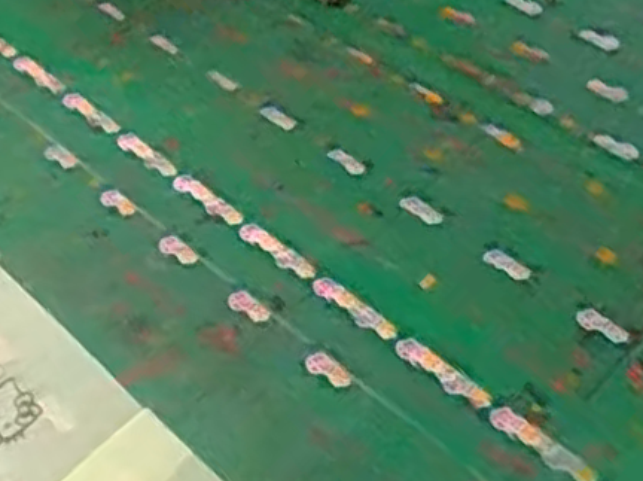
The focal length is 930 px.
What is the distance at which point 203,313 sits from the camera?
685mm

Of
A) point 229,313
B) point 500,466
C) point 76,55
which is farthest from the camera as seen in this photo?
point 76,55

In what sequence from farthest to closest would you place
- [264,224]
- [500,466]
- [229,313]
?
[264,224], [229,313], [500,466]

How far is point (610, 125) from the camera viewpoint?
80.1 centimetres

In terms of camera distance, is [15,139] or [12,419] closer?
[12,419]

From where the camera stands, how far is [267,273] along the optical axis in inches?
27.76

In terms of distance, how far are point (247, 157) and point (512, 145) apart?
217 mm

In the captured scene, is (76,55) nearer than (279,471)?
No

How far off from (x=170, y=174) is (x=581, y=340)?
1.127 feet

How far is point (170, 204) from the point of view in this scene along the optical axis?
75.3 cm

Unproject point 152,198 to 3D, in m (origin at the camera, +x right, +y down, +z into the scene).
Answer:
(-0.139, -0.034, 0.757)

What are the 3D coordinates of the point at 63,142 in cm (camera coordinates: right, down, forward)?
(-22.7, -8.6, 79.8)

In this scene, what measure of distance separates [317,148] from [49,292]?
0.251 metres

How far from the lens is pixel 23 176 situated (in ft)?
2.587

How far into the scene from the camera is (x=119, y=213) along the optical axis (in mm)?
753

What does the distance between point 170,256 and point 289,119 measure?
0.167 meters

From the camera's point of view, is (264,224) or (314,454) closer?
(314,454)

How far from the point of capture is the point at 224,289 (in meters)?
0.695

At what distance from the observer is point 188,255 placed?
2.365 ft

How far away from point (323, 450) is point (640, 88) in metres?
0.434

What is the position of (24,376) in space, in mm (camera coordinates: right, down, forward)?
(-212, 97, 652)

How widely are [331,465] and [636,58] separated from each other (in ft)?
1.538

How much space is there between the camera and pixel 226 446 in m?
0.632
